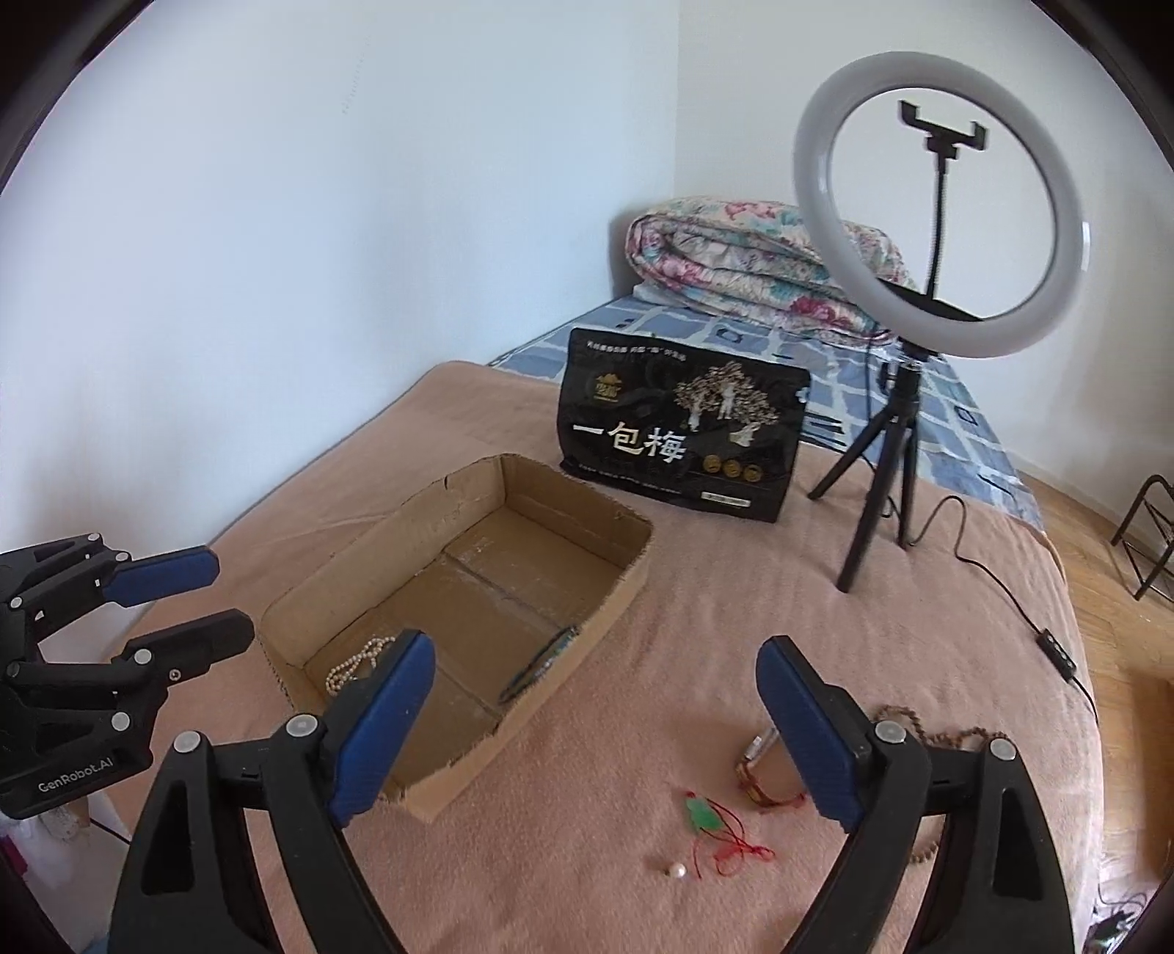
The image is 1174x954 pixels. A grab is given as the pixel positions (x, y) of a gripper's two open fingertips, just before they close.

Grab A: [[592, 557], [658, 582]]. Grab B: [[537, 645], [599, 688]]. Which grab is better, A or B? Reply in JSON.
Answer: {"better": "B", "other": "off_balance"}

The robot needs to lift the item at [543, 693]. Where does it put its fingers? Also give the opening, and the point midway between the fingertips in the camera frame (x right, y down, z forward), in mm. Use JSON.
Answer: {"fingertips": [[518, 671], [576, 711]], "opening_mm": 44, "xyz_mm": [-26, 108, 251]}

